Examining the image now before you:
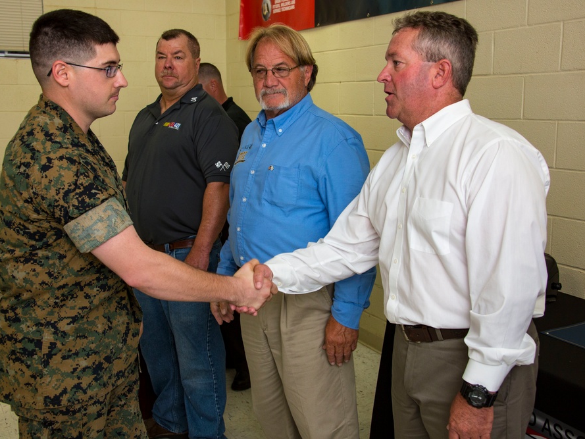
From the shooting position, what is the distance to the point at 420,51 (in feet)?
4.82

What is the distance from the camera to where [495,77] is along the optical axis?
99.9 inches

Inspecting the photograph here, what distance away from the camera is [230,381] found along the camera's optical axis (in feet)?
10.4

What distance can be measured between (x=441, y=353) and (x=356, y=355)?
6.97 feet

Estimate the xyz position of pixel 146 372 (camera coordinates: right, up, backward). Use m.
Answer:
(-0.70, -0.74, -2.70)

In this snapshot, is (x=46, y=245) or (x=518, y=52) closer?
(x=46, y=245)

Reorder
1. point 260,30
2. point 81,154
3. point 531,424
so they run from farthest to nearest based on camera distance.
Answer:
point 260,30, point 531,424, point 81,154

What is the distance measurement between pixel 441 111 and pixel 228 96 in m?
3.93

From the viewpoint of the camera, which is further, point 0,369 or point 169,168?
point 169,168

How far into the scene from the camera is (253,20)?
14.7 ft

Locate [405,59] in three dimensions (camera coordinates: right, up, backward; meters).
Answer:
(0.30, 0.42, -1.49)

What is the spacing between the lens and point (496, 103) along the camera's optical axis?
2.55 m

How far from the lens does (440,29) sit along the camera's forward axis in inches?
57.3

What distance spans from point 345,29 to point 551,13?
4.71ft

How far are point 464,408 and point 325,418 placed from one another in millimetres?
702

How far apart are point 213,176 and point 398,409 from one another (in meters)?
1.26

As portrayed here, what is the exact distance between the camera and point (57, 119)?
146 cm

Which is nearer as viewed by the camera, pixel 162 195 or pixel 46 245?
pixel 46 245

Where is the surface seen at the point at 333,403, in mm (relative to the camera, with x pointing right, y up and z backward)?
(142, -628, -1940)

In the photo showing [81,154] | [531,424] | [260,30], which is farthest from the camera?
[260,30]

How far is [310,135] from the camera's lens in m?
1.91

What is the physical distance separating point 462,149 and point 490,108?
1345mm

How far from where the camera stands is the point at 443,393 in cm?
145
